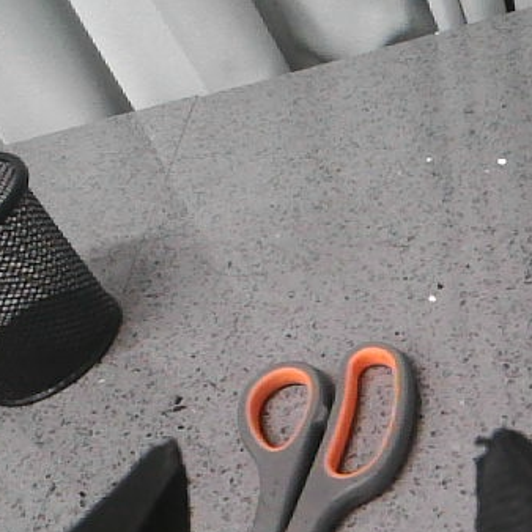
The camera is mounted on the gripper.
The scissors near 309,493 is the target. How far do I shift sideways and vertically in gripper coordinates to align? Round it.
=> left 0.01 metres, down 0.10 metres
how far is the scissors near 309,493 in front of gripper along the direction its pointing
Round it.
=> 0.14 metres
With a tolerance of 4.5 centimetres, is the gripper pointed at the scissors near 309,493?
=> no
